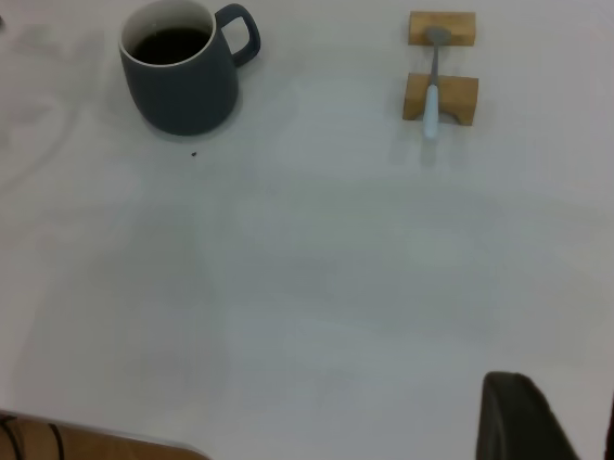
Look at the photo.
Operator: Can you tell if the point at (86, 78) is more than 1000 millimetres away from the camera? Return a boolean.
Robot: False
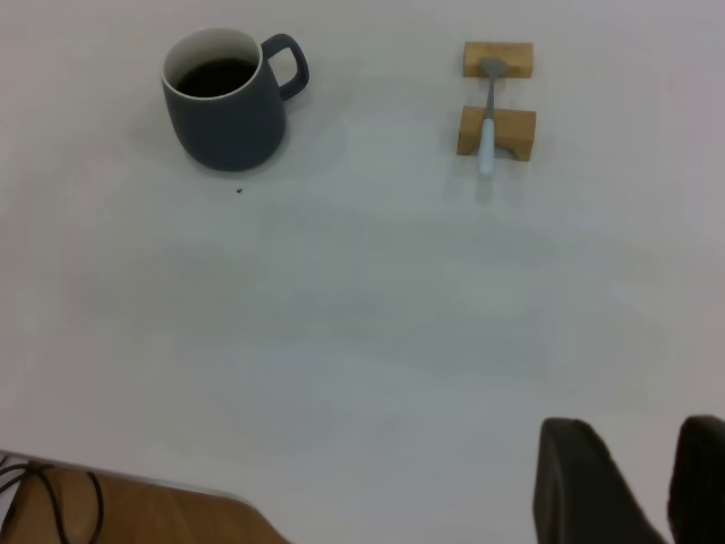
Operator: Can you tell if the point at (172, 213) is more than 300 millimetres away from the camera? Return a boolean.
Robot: True
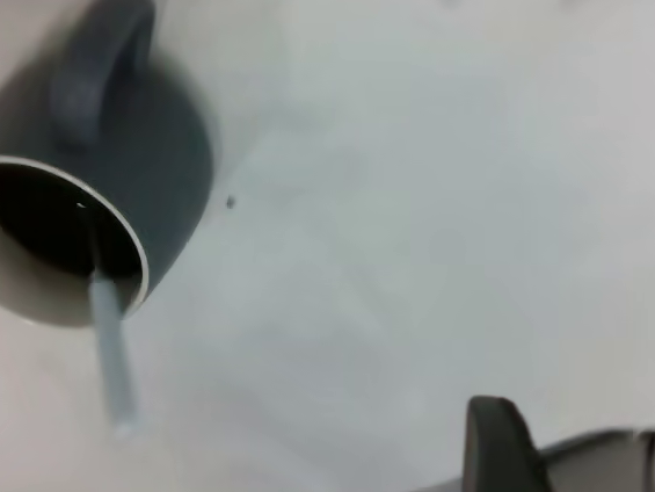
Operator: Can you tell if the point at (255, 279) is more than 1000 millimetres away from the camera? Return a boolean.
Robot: False
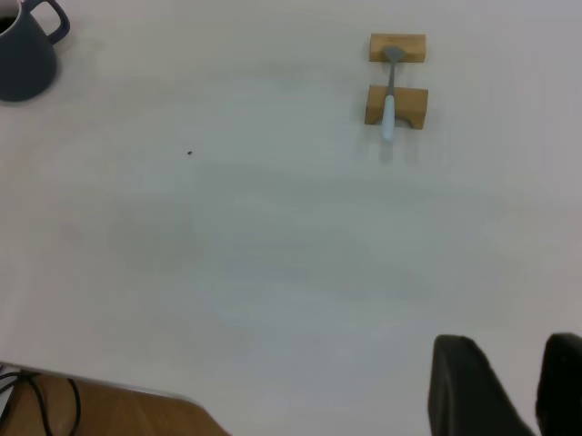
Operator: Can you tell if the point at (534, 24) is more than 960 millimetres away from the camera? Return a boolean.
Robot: False
